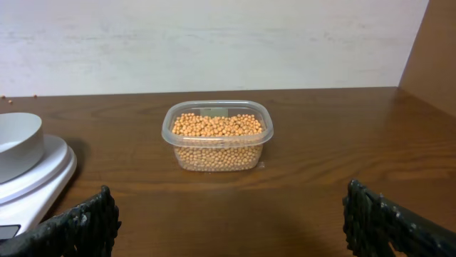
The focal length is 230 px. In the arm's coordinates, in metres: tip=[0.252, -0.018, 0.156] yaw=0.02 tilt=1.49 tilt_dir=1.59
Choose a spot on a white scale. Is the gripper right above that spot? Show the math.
White scale: pixel (29, 192)
Where the gripper would land: below the image
Offset right in the image: about -0.244 m
Offset up in the image: about 0.141 m
Image right, in the arm's axes = (cos(yaw), sin(yaw)) = (cos(0.02), sin(0.02)) = (1.000, 0.020)
Image up, in the arm's axes = (-sin(yaw), cos(yaw)) = (-0.020, 1.000)
Move = offset right * image right + offset up * image up = -0.244 * (1.000, 0.020) + 0.141 * (-0.020, 1.000) = (-0.247, 0.136) m
Goal = tip + move = (0.252, -0.018) + (-0.247, 0.136) = (0.005, 0.118) m
Distance to move = sqrt((-0.247)^2 + 0.136^2) = 0.282 m
Lined up (within 0.02 m)? 0.282 >= 0.02, so no
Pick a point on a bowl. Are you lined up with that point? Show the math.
Bowl: pixel (21, 131)
Where the gripper would land: below the image
Offset right in the image: about -0.297 m
Offset up in the image: about 0.218 m
Image right, in the arm's axes = (cos(yaw), sin(yaw)) = (cos(0.02), sin(0.02)) = (1.000, 0.020)
Image up, in the arm's axes = (-sin(yaw), cos(yaw)) = (-0.020, 1.000)
Move = offset right * image right + offset up * image up = -0.297 * (1.000, 0.020) + 0.218 * (-0.020, 1.000) = (-0.301, 0.212) m
Goal = tip + move = (0.252, -0.018) + (-0.301, 0.212) = (-0.049, 0.194) m
Distance to move = sqrt((-0.301)^2 + 0.212^2) = 0.368 m
Lined up (within 0.02 m)? 0.368 >= 0.02, so no
